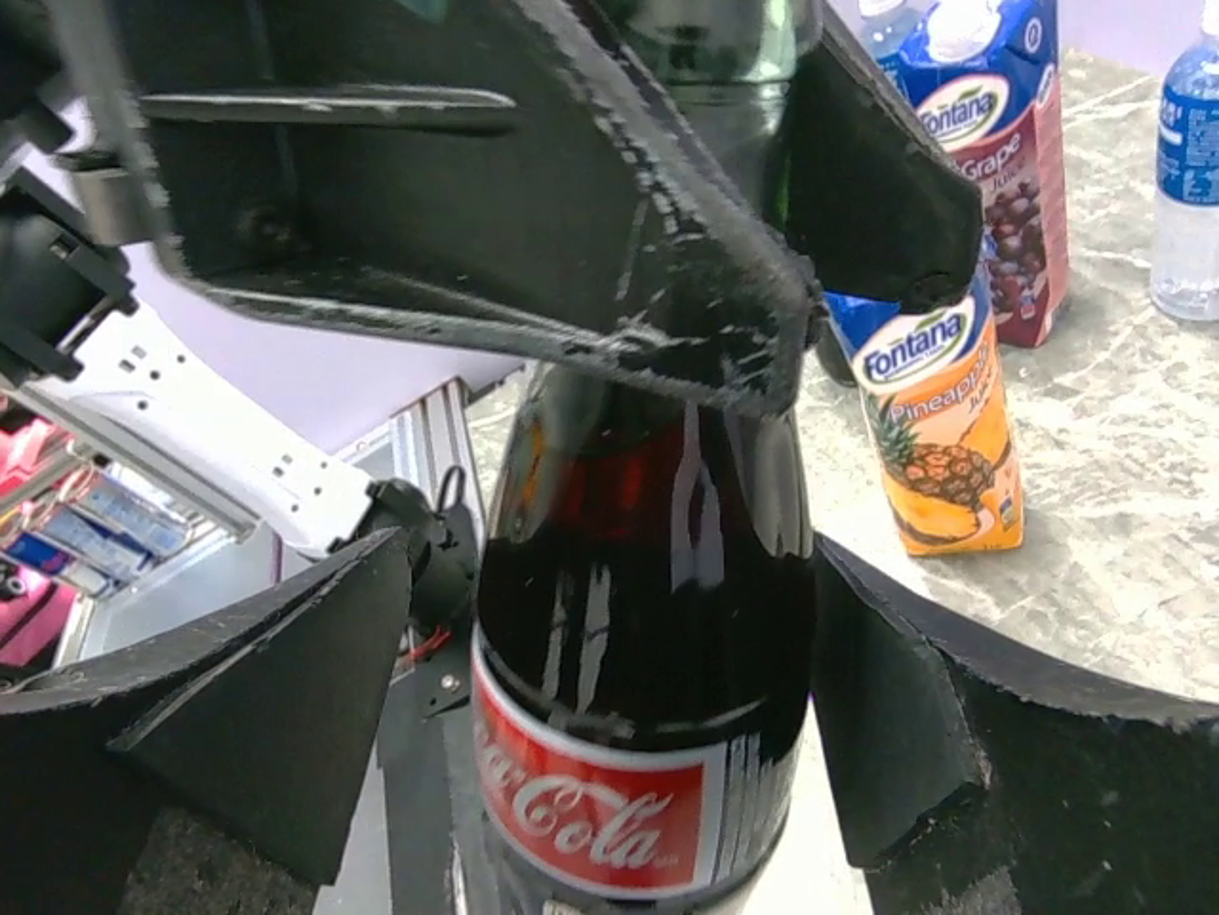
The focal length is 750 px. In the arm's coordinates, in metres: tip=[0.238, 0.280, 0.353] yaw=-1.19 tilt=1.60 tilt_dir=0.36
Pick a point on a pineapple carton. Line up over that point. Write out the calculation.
Pineapple carton: at (928, 372)
Where the gripper would land: (596, 546)
Gap right in the picture ~ 0.082 m
Gap up in the picture ~ 0.176 m
Picture right, in the arm's axes = (cos(yaw), sin(yaw)) = (cos(-1.19), sin(-1.19)) = (0.372, -0.928)
Picture up, in the arm's axes = (-sin(yaw), cos(yaw)) = (0.928, 0.372)
Move = gap right * picture right + gap up * picture up = 0.082 * (0.372, -0.928) + 0.176 * (0.928, 0.372) = (0.194, -0.011) m
New position = tip + move = (0.238, 0.280) + (0.194, -0.011) = (0.432, 0.269) m
Length of the move = sqrt(0.194**2 + (-0.011)**2) = 0.194 m
Lined up before moving (within 0.02 m)? 0.194 >= 0.02, so no
